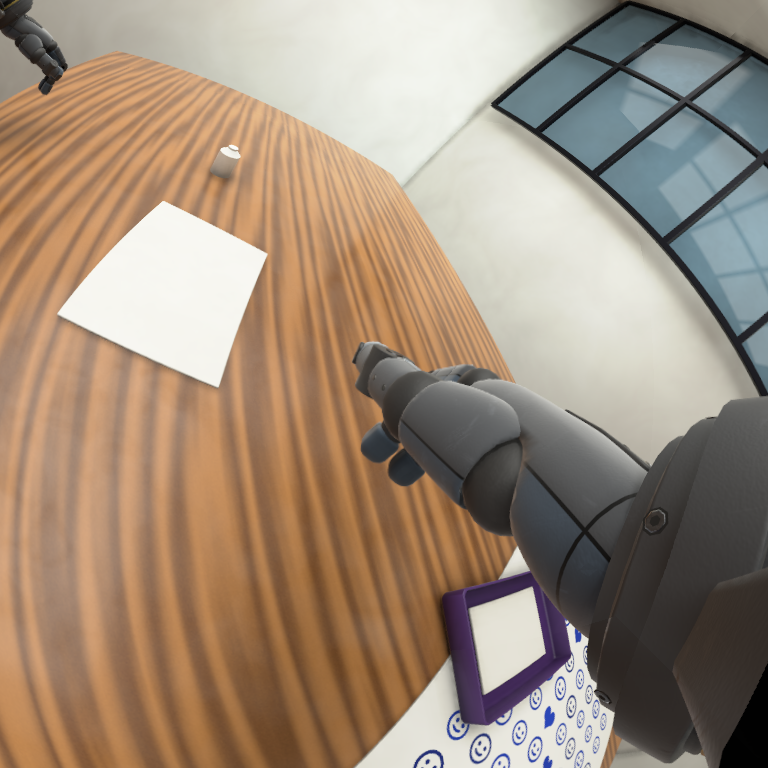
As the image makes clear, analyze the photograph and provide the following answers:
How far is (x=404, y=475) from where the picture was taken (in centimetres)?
16.5

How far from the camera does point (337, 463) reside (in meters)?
0.31

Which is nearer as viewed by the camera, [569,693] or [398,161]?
[569,693]

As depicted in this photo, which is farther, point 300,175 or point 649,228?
point 649,228

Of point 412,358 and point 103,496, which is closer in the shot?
point 103,496

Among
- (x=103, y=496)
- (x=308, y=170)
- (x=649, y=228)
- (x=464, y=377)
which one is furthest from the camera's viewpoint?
(x=649, y=228)

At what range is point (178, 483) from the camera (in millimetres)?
203

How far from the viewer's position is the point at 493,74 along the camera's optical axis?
131.1 cm

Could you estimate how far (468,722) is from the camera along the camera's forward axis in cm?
20.3

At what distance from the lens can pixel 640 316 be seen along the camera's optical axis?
0.94 m

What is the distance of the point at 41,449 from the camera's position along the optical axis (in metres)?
0.14

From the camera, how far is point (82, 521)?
0.466ft

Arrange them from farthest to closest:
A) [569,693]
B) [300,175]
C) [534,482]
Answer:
[300,175] > [569,693] > [534,482]

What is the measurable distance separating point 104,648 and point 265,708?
0.11 metres

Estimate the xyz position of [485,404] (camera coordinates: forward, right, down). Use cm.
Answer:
(8.0, 2.5, 0.5)

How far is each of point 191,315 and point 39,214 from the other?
223 mm

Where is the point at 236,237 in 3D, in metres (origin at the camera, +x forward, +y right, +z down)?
(0.382, -0.188, -0.186)

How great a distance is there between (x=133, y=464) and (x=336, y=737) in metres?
0.25

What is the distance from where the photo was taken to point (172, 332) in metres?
0.26

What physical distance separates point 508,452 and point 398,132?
2096mm

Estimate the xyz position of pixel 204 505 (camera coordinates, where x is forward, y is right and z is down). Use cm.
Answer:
(20.8, -12.6, 8.5)

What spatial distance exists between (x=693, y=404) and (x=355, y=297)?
107.8 centimetres

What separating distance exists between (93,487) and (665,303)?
1.38 m
